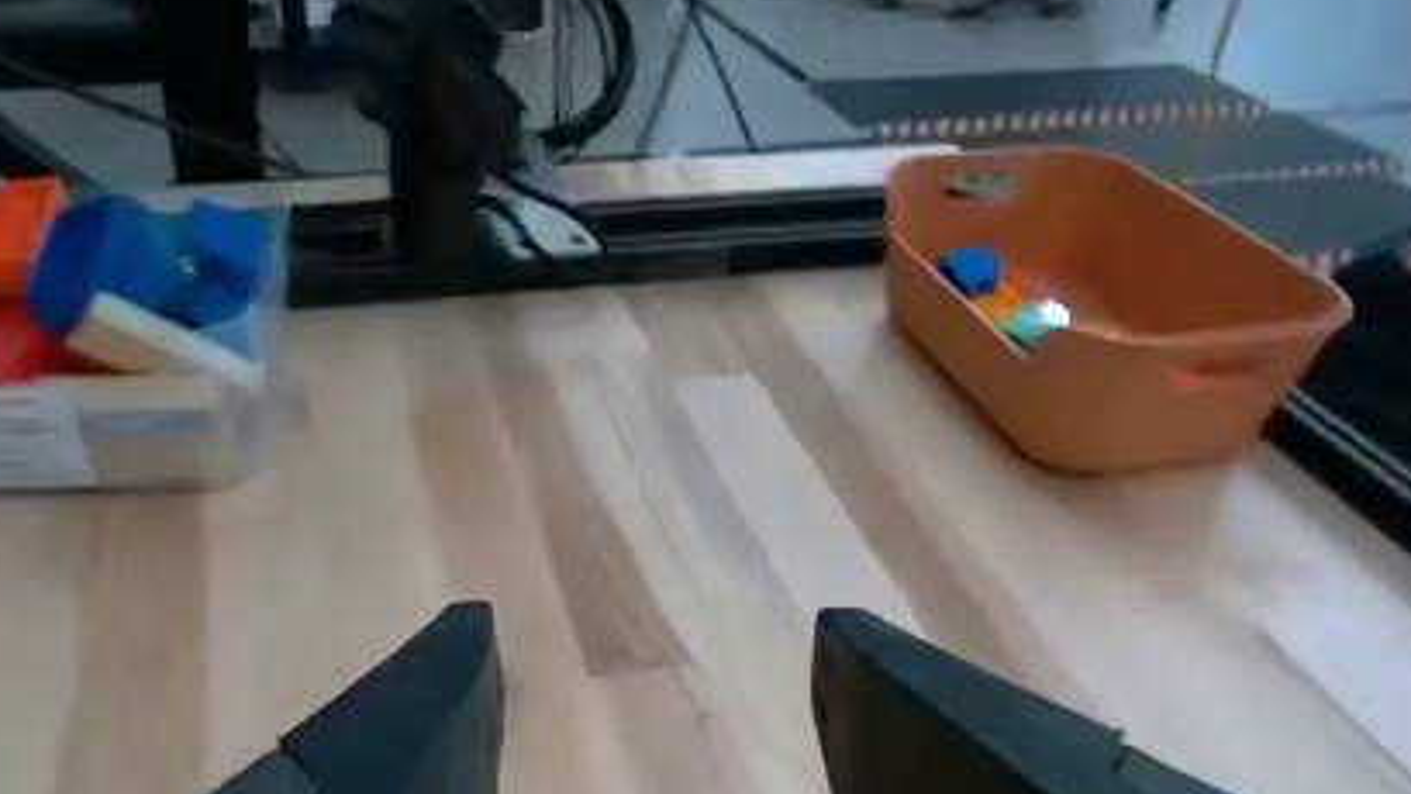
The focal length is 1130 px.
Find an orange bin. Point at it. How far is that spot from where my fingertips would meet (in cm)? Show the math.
Where the fingertips would meet: at (679, 654), depth ≈ 10.9 cm
Orange bin: at (1143, 353), depth ≈ 45.4 cm
Ahead = object depth − fingertip depth = 45.4 − 10.9 = 34.5 cm
Right of the fingertips ≈ 22.2 cm
Down from the fingertips ≈ -6.3 cm
Distance = √(ahead² + right² + down²) = √(34.5² + 22.2² + (-6.3)²) = 41.5 cm
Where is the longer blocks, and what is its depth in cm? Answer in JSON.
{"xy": [105, 270], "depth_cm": 46.5}
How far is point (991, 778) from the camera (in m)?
0.072
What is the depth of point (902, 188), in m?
0.600
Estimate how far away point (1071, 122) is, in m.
3.395
